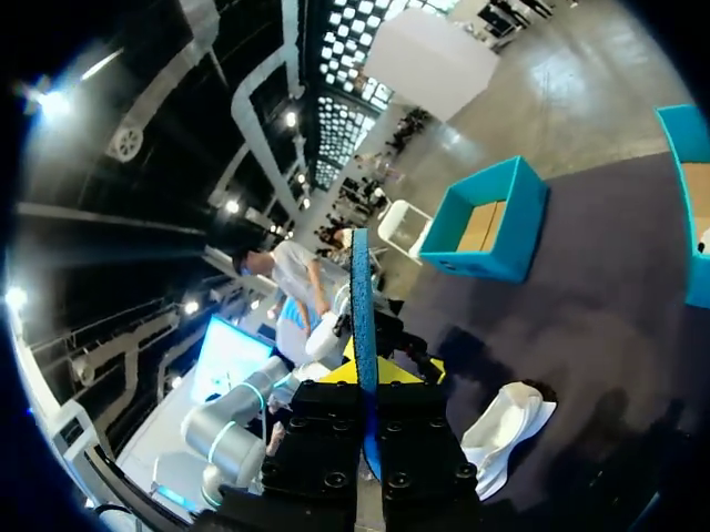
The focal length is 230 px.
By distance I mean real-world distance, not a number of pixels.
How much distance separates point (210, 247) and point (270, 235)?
2255 millimetres

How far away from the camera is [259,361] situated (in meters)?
1.869

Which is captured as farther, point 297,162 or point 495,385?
point 297,162

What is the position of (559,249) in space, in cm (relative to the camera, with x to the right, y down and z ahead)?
(42.7, -5.1, 40.0)

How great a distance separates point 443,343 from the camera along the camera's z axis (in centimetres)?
65.6

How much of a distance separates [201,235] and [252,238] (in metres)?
2.192

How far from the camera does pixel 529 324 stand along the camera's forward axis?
0.407 meters

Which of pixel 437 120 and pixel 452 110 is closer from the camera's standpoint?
pixel 452 110

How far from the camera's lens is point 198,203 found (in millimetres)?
4542

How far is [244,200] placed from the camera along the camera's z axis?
21.010ft

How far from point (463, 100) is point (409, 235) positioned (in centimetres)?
398.2

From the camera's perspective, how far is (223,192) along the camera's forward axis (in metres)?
5.327

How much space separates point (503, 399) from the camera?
299 millimetres

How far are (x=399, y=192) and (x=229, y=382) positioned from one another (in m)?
5.521

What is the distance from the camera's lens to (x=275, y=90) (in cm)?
462.7

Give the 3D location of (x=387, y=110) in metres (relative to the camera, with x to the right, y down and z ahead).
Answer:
(0.533, -5.135, 6.090)

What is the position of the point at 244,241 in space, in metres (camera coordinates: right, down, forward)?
(-4.267, -1.067, 7.044)

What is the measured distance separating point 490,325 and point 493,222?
1.168ft

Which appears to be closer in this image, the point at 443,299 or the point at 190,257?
the point at 443,299

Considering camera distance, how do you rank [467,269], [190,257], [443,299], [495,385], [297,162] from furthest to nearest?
[297,162]
[190,257]
[443,299]
[467,269]
[495,385]

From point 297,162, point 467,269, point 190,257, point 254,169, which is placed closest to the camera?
point 467,269

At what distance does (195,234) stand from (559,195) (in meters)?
6.953

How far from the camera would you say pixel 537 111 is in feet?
5.622
